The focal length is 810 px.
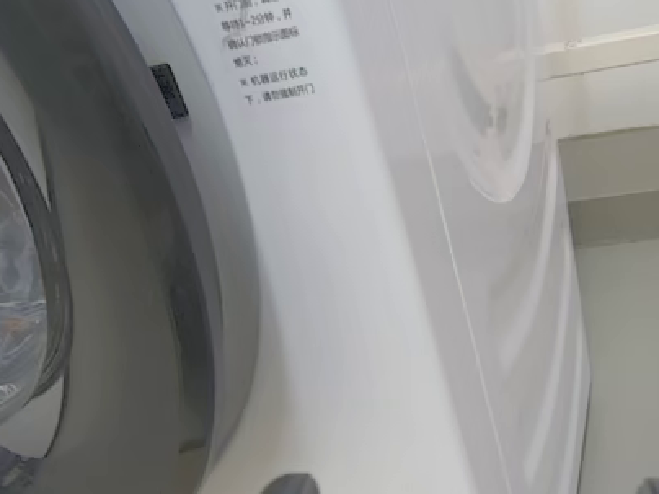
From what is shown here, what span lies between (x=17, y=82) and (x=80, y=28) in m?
0.031

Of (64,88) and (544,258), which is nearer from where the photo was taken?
(64,88)

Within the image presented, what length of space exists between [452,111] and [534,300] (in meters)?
0.171

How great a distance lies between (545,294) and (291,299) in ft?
0.839

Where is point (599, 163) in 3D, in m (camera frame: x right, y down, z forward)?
(0.340, -0.106, 0.991)

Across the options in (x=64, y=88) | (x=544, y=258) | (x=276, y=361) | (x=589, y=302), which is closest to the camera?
(x=64, y=88)

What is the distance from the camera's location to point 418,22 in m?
0.360

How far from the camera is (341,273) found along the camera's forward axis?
1.117 feet

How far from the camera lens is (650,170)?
0.940m

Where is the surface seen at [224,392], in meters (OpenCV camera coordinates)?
(-0.044, 0.062, 0.344)

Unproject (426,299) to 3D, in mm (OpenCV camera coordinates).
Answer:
(42, 22, 340)

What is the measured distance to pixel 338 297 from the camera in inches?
13.69

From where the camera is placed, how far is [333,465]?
0.397 metres

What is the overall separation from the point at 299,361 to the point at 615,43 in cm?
72.1

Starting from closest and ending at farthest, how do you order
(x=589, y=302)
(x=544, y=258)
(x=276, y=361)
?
(x=276, y=361) < (x=544, y=258) < (x=589, y=302)

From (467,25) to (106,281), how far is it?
0.230m

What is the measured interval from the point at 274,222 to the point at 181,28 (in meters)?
0.080

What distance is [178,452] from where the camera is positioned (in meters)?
0.350

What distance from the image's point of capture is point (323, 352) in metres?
0.365

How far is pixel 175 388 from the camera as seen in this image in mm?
335

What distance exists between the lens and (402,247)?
328 millimetres

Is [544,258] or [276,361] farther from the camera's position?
[544,258]

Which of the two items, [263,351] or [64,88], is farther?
[263,351]
